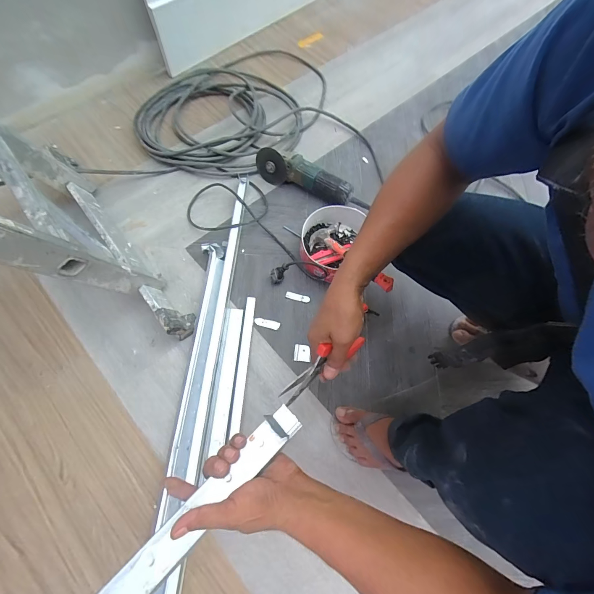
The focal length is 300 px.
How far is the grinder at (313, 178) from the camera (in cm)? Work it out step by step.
Edge pixels: (255, 166), (368, 204)
Physical size ≈ 31.7 cm
Apparent size = √((368 − 255)² + (204 − 166)²) = 119 px
Depth = focal length × physical size / apparent size = 300 × 31.7 / 119 = 79.9 cm
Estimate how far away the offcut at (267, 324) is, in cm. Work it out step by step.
Edge pixels: (254, 320), (279, 327)
Physical size ≈ 6.2 cm
Apparent size = √((279 − 254)² + (327 − 320)²) = 26 px
Depth = focal length × physical size / apparent size = 300 × 6.2 / 26 = 71.5 cm
